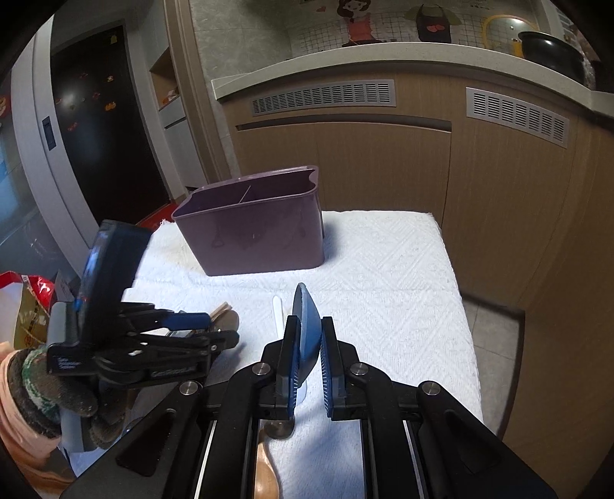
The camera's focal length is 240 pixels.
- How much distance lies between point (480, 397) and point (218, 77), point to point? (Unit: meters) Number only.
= 1.303
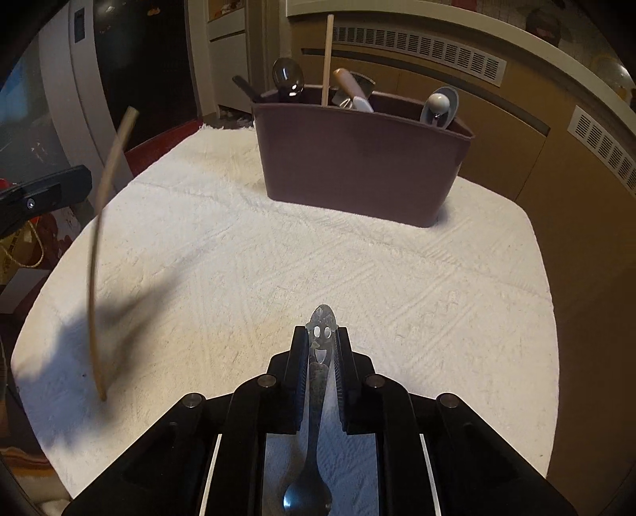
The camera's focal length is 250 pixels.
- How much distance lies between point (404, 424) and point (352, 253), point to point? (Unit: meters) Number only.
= 0.160
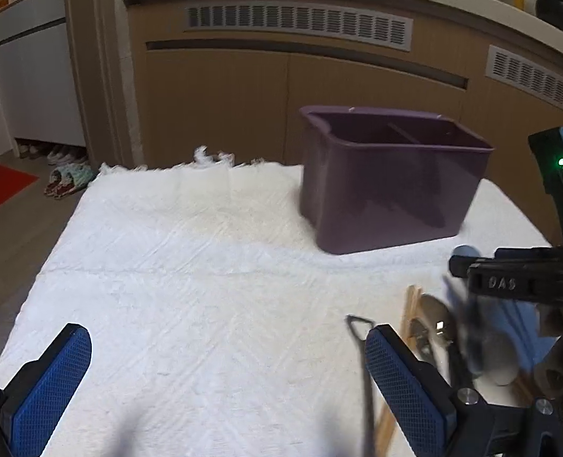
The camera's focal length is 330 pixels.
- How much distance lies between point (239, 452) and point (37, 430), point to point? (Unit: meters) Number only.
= 0.123
